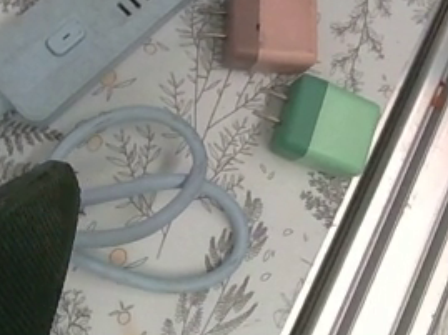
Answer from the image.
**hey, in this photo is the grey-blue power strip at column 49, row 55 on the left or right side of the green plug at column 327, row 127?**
Left.

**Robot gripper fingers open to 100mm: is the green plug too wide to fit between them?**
No.

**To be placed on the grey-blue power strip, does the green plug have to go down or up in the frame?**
Up.

